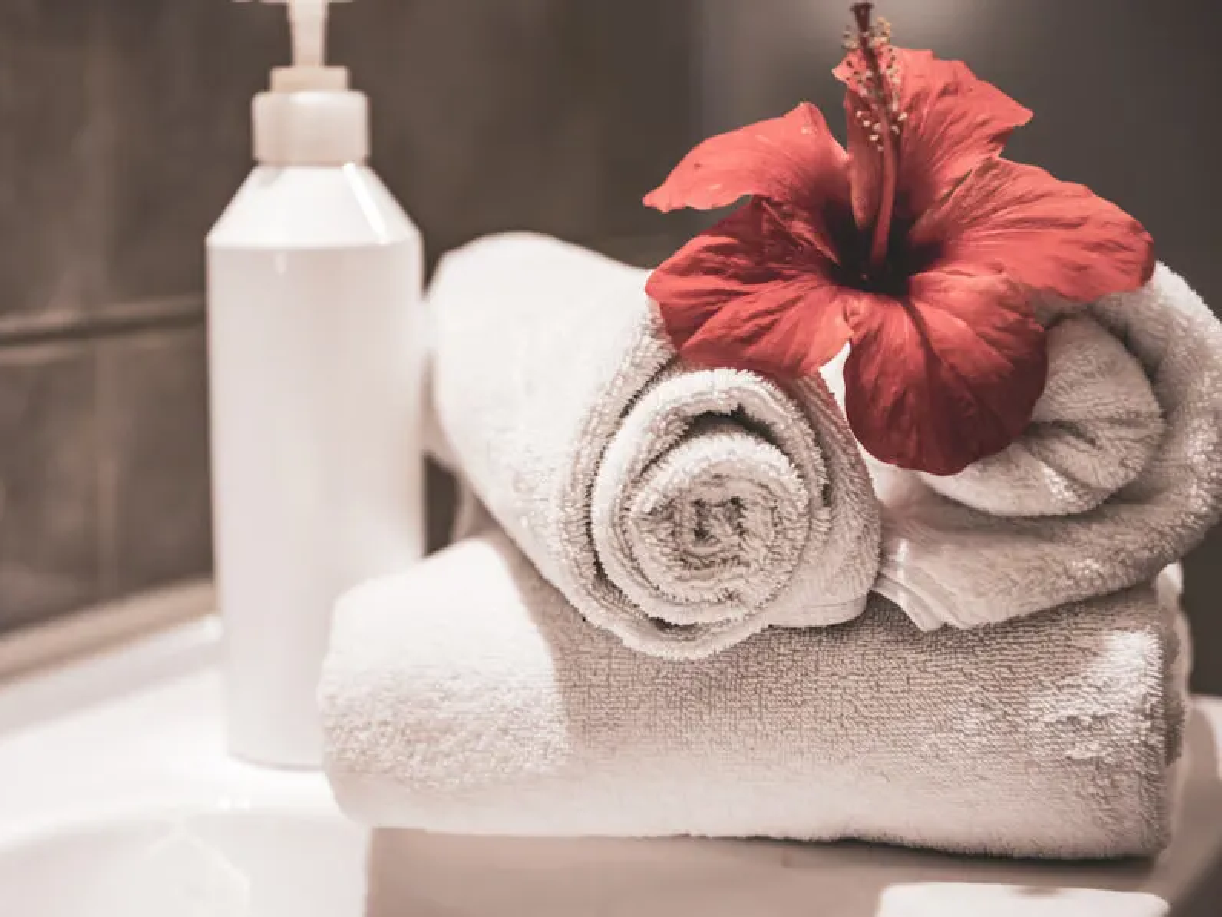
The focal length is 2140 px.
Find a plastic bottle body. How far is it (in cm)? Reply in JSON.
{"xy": [306, 430], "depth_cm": 71.9}
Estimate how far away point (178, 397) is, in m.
0.880
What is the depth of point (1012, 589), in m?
0.581
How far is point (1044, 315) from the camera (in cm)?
58.2
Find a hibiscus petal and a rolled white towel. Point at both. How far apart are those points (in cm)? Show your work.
Hibiscus petal: pixel (1037, 232), depth ≈ 58.1 cm
Rolled white towel: pixel (748, 721), depth ≈ 60.8 cm
Difference across the image ≈ 15.5 cm
Depth difference = 60.8 − 58.1 = 2.7 cm
Straight-line distance = √(difference across the image² + depth difference²) = √(15.5² + 2.7²) = 15.7 cm
